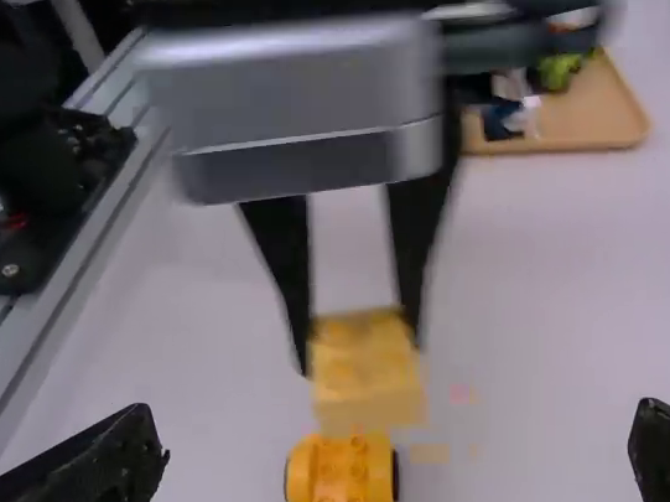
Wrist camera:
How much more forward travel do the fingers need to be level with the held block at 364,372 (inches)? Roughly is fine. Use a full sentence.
Measured along the approach axis, the fingertips are short of the held block at 364,372 by 2in.
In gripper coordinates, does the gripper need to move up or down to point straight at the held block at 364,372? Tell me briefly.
The gripper should go down.
